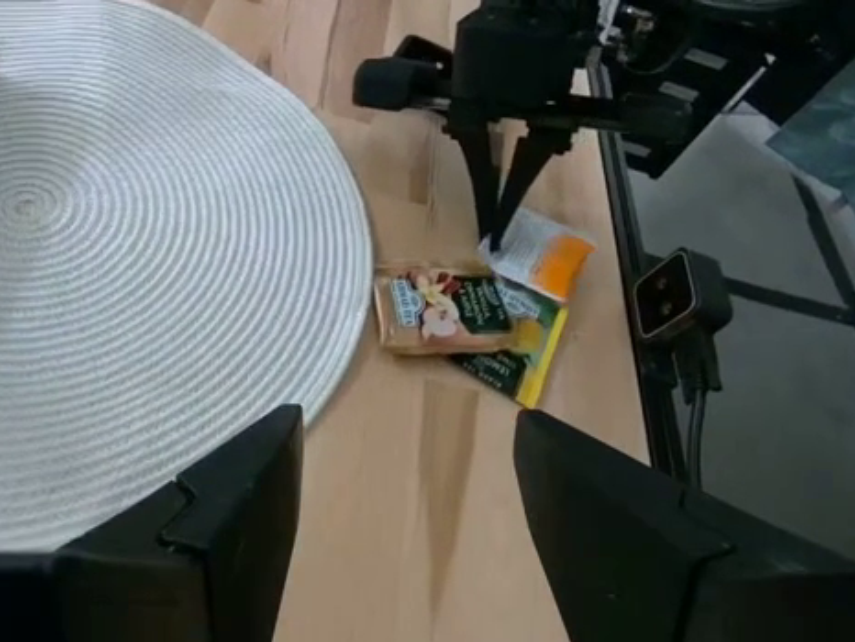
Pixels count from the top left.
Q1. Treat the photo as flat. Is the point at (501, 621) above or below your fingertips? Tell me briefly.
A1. In the photo, the point at (501, 621) is below the fingertips.

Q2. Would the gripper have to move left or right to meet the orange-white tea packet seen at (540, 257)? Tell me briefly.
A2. The answer is right.

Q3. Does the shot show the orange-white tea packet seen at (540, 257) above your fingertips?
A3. Yes.

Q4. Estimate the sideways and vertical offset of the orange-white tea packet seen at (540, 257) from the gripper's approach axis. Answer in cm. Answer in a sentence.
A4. Move the gripper 10 centimeters to the right and 3 centimeters down.

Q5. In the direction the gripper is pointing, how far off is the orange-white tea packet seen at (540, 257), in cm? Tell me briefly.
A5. 28 centimeters or so.

